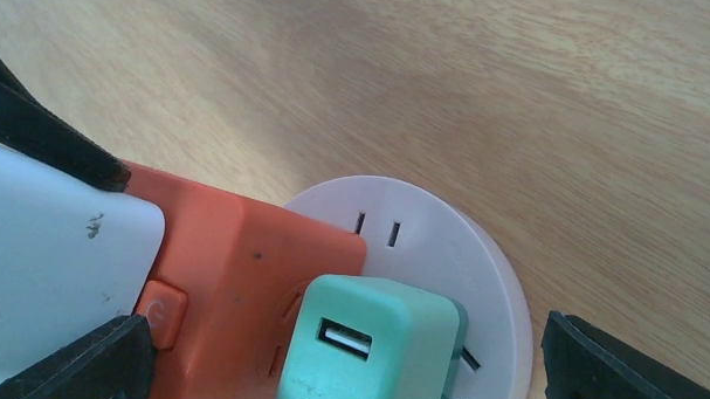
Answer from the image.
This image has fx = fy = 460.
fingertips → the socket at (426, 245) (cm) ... 5
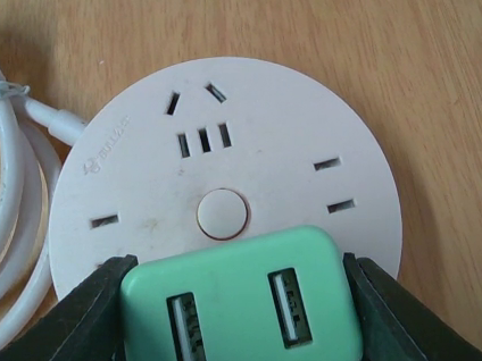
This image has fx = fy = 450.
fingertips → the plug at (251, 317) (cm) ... 2
